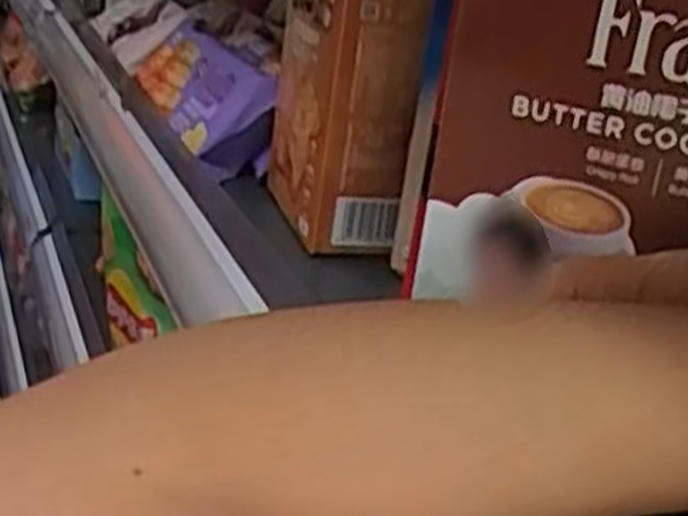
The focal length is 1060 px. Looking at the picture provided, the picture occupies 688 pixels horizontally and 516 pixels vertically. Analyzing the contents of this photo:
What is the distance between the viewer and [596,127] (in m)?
0.29

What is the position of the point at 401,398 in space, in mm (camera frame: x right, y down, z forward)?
(13, 32, 241)

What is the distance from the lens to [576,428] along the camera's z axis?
0.23 metres

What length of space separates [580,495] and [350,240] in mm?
230

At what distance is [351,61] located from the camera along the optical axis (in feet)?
1.41

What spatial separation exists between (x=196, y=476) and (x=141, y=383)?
32 millimetres

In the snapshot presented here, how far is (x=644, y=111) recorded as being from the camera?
0.29m

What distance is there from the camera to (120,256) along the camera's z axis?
637mm

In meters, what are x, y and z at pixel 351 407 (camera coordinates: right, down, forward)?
(0.002, 0.034, 0.244)

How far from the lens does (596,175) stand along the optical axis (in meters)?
0.30

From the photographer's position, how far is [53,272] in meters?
1.08

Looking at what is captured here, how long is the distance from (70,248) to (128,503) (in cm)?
81.2

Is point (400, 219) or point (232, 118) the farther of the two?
point (232, 118)

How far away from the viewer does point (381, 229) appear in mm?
459

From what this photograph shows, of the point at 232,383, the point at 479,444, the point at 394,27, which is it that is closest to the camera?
the point at 479,444

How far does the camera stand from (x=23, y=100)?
1.45m

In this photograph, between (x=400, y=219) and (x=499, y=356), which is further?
(x=400, y=219)

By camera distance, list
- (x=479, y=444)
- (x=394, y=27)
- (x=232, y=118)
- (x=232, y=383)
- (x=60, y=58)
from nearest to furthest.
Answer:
(x=479, y=444), (x=232, y=383), (x=394, y=27), (x=232, y=118), (x=60, y=58)

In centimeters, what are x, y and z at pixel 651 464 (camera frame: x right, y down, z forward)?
(6.8, 4.6, 23.4)

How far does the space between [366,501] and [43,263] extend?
89.2cm

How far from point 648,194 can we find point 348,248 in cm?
18.4

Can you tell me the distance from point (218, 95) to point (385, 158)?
0.463ft

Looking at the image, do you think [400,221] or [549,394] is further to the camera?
[400,221]
